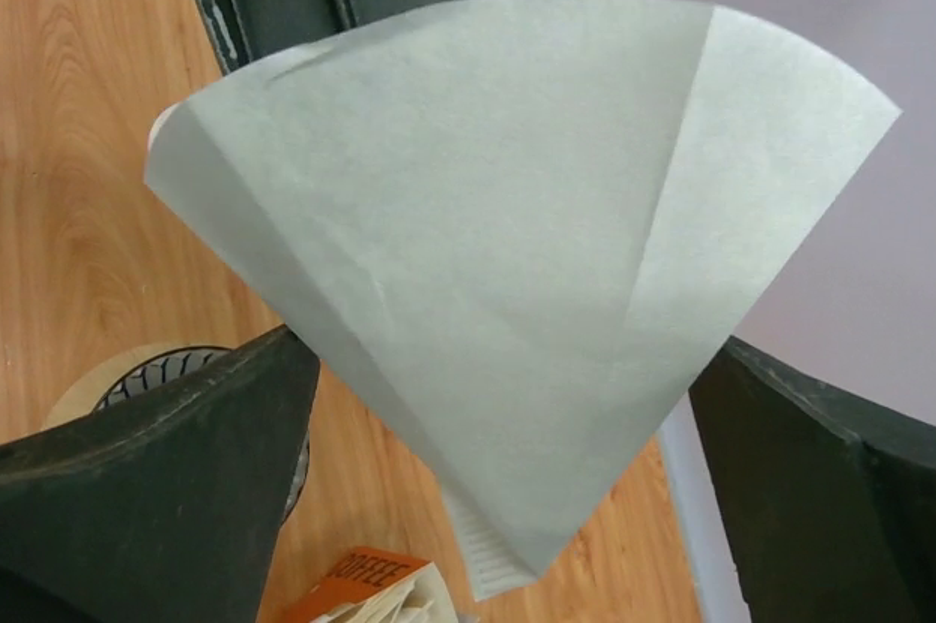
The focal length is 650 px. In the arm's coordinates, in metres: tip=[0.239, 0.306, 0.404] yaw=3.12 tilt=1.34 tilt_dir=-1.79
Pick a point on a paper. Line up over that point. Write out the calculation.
Paper: at (468, 284)
Going straight down, the gripper lands at: (481, 336)
Gap right in the picture ≈ -0.029 m
Gap up in the picture ≈ -0.004 m
Picture right, in the arm's axes = (cos(yaw), sin(yaw)) = (cos(3.12), sin(3.12)) = (-1.000, 0.022)
Picture up, in the arm's axes = (-sin(yaw), cos(yaw)) = (-0.022, -1.000)
Move = gap right * picture right + gap up * picture up = -0.029 * (-1.000, 0.022) + (-0.004) * (-0.022, -1.000) = (0.029, 0.003) m
New position = tip + move = (0.239, 0.306) + (0.029, 0.003) = (0.268, 0.309) m
Distance to move = sqrt(0.029^2 + 0.003^2) = 0.029 m
Lined up before the move (within 0.02 m)? 0.029 >= 0.02, so no
